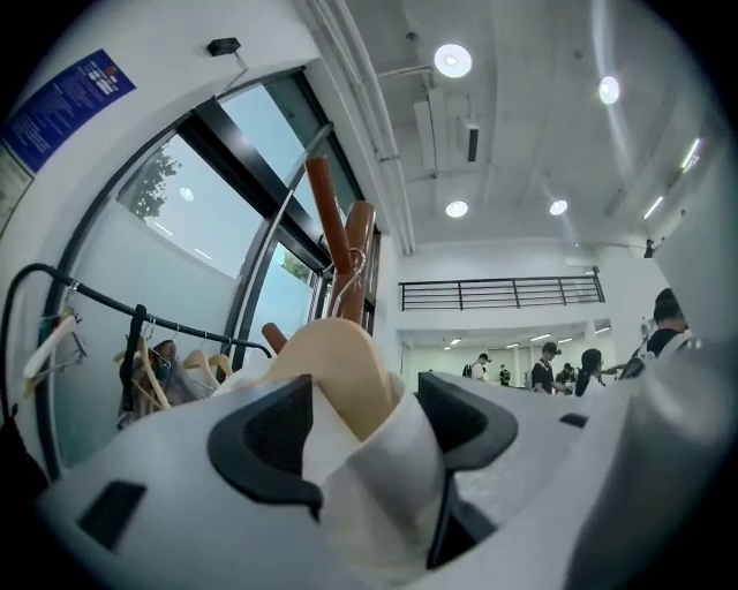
Operator: At which pixel can you see a rack peg, and how far away, in feet? Not visible? Then just say 'skip'.
Robot: (324, 213), 0.4 feet
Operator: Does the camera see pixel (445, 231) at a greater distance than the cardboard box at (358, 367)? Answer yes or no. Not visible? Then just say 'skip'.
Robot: skip
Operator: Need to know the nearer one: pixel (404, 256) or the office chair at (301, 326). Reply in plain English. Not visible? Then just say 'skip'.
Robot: skip
Operator: how far between pixel (465, 251) and pixel (453, 196)
Reply in plain English.
Robot: The distance of pixel (465, 251) from pixel (453, 196) is about 5.4 feet.
Operator: Checking: how far is pixel (509, 254) from pixel (299, 212)? Reply in plain English.
Robot: The estimated distance from pixel (299, 212) to pixel (509, 254) is 18.6 feet.
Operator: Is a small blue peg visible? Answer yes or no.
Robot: no
